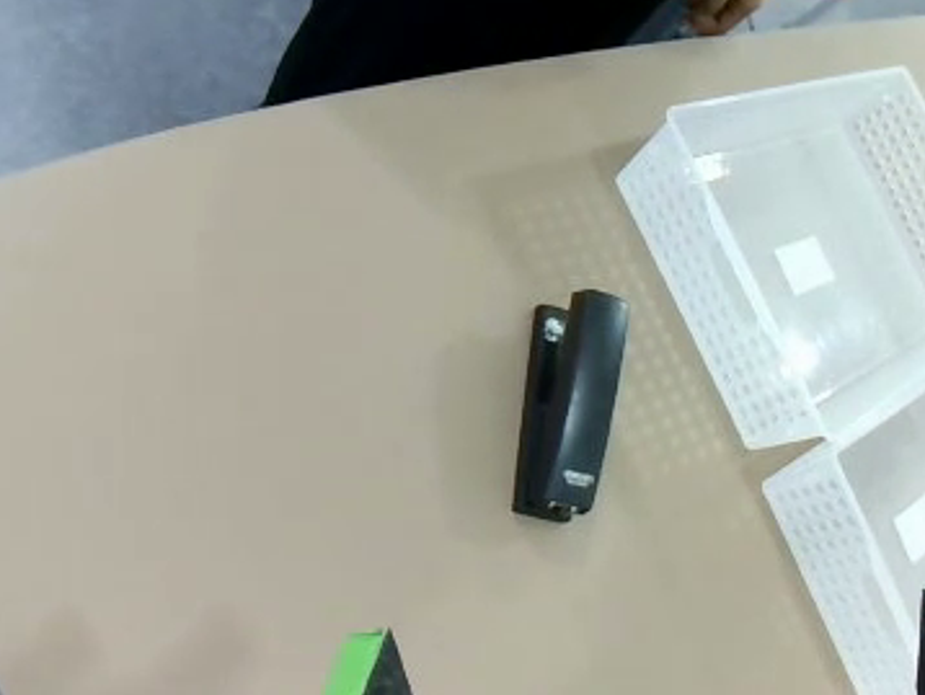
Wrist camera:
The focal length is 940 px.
How wide should I open the fingers to get around the stapler? No need to be exact. Reply in plain English.
Answer: Width-wise, the stapler comes in at 5 cm.
How long is the stapler in actual size? No need to be exact. Reply in plain English.
Answer: The physical length of the stapler comes to roughly 12 cm.
the depth at the table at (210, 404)? No need to be exact. Reply in plain English.
Answer: The table appears at a camera distance of 41 cm.
